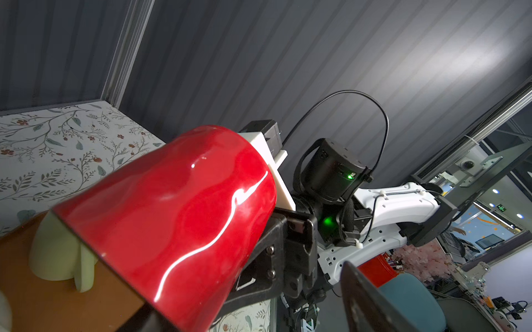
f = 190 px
Prompt: How much lateral travel brings the tool tip in line with the cream mug at (54, 253)? Tell me briefly.
Response: Approximately 280 millimeters left.

Prompt: Would the gripper have to move left or right to meet the red mug at (172, 215)? Answer in a sentence.
Response: That's left.

Prompt: How far forward, along the gripper's axis, is the cream mug at (54, 253) from the tips of the jaws? Tell me briefly.
Response: About 109 millimeters, forward only.

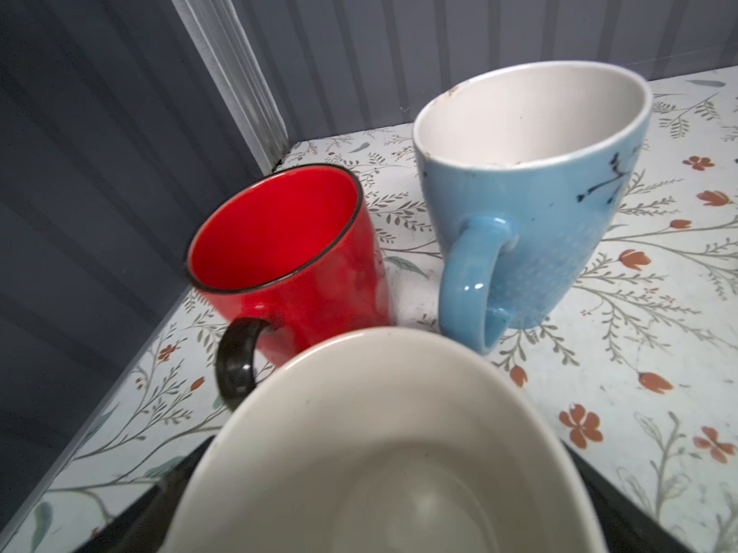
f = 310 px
Prompt: How much lateral travel brings the tool tip in line with the blue mug at (536, 215)? Tell me briefly.
Response: Approximately 52 millimeters right.

Prompt: How far forward, along the gripper's axis, is the blue mug at (536, 215) from the tips of the jaws? Tell me briefly.
Response: About 39 millimeters, forward only.

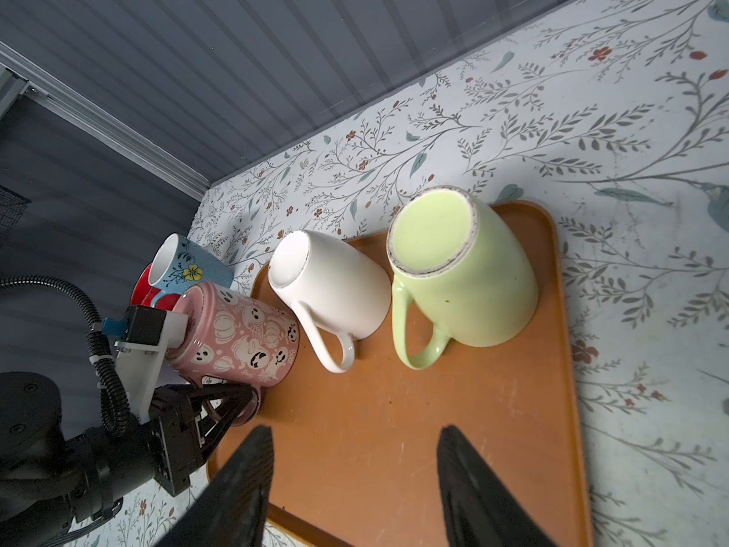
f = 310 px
Prompt: How much lateral travel brings the tool tip in line with the pink mug at (238, 340)? Tell me briefly.
Response: Approximately 123 millimeters left.

Prompt: How far forward, along the gripper's axis, is the pink mug at (238, 340) from the tips of the jaws? Tell me briefly.
Response: About 182 millimeters, forward only.

